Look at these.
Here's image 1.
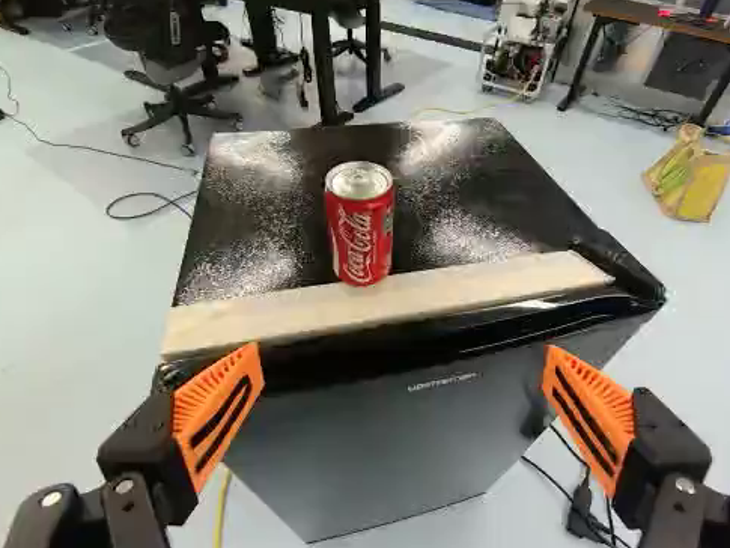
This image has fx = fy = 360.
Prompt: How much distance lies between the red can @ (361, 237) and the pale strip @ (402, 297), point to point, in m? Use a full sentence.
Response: As the crow flies, the red can @ (361, 237) to the pale strip @ (402, 297) is 0.075 meters.

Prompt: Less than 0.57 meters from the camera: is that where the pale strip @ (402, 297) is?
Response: yes

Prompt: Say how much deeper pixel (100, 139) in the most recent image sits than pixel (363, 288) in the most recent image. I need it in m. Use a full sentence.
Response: Depth-wise, pixel (100, 139) in the most recent image exceeds pixel (363, 288) in the most recent image by 1.839 meters.

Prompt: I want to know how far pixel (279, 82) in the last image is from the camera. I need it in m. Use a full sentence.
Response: In camera coordinates, pixel (279, 82) in the last image has a depth of 2.892 meters.

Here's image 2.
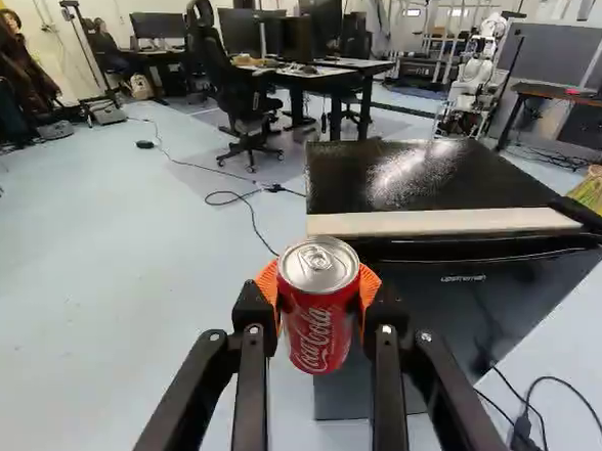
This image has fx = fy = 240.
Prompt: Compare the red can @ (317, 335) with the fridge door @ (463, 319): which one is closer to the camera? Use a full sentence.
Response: Between the red can @ (317, 335) and the fridge door @ (463, 319), the lens is nearest to the red can.

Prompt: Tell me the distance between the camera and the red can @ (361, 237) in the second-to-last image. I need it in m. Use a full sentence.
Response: Relative to the camera, the red can @ (361, 237) in the second-to-last image sits at a depth of 0.304 meters.

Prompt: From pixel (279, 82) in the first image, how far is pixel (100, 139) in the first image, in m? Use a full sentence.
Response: The real-world distance between pixel (279, 82) in the first image and pixel (100, 139) in the first image is approximately 1.314 meters.

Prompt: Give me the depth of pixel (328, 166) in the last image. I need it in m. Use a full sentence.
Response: The camera is separated from pixel (328, 166) in the last image by 0.560 meters.

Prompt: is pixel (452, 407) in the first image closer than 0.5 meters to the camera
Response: yes

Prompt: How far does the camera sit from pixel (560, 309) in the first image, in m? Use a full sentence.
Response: From the lens, pixel (560, 309) in the first image is about 0.337 meters away.

